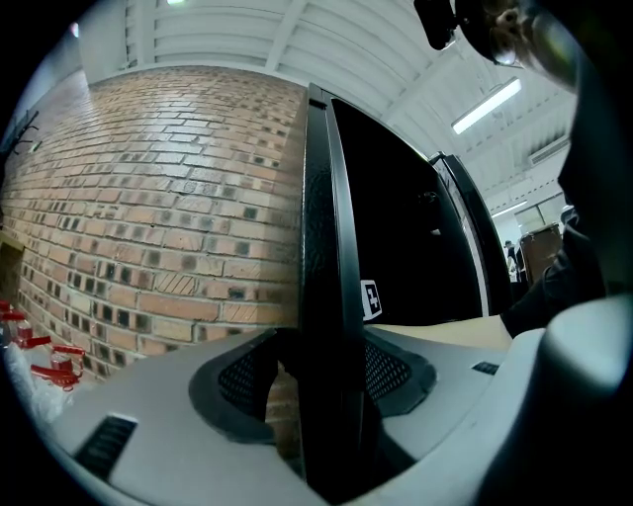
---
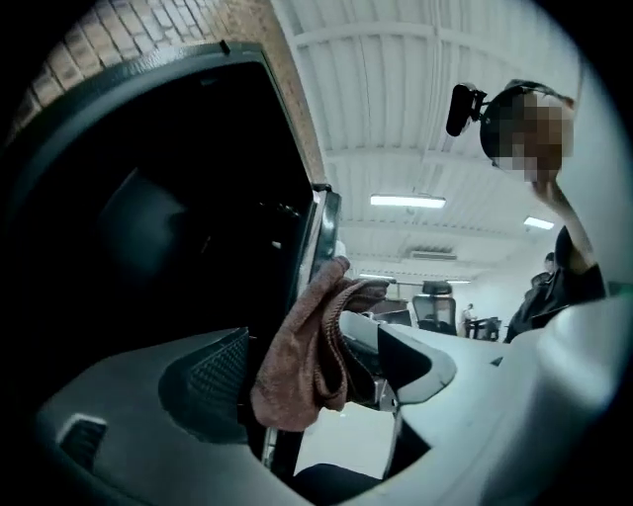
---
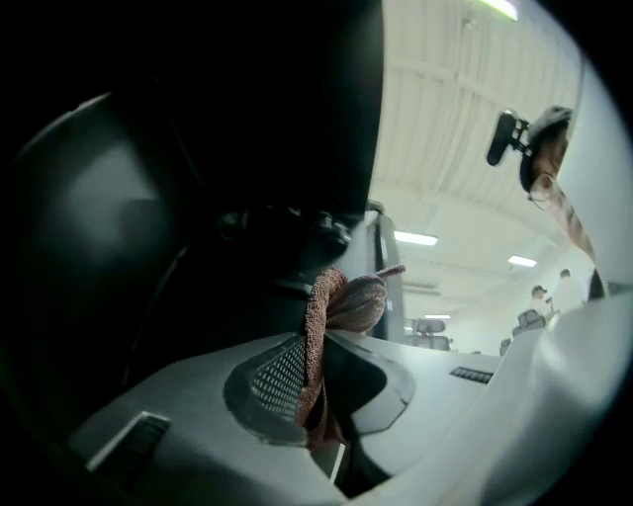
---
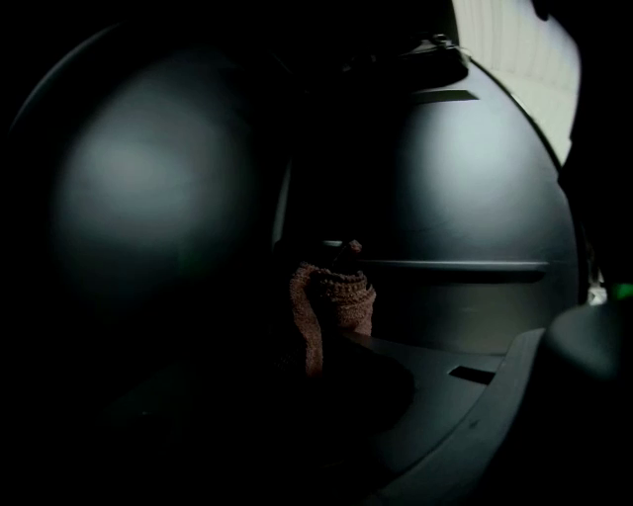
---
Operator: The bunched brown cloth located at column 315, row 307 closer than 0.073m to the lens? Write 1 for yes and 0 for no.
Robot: 0
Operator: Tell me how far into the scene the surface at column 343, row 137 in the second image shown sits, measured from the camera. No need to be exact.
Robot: 1.70m
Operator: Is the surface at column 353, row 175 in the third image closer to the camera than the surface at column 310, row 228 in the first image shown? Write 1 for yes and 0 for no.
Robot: 0
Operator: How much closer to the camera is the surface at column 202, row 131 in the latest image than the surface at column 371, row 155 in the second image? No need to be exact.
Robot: 1.64m
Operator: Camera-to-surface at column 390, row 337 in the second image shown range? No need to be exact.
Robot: 0.08m
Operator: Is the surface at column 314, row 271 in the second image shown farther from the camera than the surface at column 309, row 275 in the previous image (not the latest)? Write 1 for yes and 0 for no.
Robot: 1
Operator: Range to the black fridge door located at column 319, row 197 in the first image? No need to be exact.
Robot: 0.10m
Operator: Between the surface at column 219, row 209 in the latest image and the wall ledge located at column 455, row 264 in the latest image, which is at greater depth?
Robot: The surface at column 219, row 209 in the latest image
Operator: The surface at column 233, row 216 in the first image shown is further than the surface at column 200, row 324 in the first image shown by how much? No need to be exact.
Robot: 0.11m
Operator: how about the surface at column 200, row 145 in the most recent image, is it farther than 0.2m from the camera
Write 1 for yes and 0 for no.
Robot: 0
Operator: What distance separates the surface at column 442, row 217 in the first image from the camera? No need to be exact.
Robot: 0.28m
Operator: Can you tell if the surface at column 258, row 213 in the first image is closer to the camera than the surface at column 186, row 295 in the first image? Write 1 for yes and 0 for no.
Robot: 0
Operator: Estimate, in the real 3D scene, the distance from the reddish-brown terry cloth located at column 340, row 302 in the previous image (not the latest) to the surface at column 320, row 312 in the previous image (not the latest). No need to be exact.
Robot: 0.02m
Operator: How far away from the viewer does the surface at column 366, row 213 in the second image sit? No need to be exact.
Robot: 2.96m
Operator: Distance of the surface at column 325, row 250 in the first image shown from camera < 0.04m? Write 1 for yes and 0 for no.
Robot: 0
